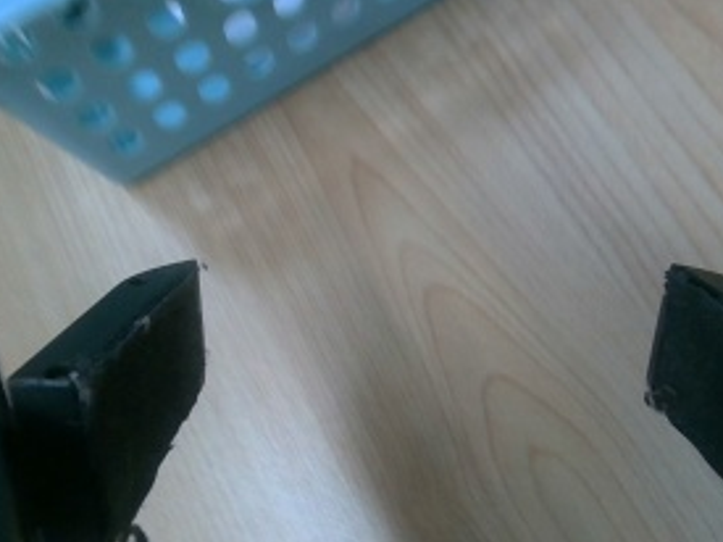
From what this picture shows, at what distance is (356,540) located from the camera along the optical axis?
0.147 m

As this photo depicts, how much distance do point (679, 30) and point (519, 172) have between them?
69mm

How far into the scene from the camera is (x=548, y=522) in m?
0.142

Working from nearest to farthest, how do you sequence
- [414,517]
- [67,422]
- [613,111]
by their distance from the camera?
1. [67,422]
2. [414,517]
3. [613,111]

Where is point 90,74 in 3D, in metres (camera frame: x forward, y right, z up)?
(0.137, -0.065, 0.047)

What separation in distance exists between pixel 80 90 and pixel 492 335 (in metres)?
0.123

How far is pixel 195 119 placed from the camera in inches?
6.75

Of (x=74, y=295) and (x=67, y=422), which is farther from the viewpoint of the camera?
(x=74, y=295)

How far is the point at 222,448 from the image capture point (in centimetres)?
15.8

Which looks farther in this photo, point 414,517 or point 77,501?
point 414,517

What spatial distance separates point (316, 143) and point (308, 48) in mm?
28

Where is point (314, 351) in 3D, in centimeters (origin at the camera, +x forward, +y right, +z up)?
(16.2, -1.3, -2.3)

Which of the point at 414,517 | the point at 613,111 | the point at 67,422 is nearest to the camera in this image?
the point at 67,422

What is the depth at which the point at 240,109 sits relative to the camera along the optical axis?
0.586 feet

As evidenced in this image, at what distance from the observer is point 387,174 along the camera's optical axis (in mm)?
174

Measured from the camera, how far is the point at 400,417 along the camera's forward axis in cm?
15.4

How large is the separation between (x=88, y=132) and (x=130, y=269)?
0.043 m

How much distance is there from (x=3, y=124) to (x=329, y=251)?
12.7 centimetres

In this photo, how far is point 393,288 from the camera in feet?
0.537

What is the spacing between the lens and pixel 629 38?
0.573 feet

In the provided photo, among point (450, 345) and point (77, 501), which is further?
point (450, 345)

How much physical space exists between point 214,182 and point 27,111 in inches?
2.22

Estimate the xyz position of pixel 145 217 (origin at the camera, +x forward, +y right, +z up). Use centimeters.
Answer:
(18.1, -6.8, 1.7)
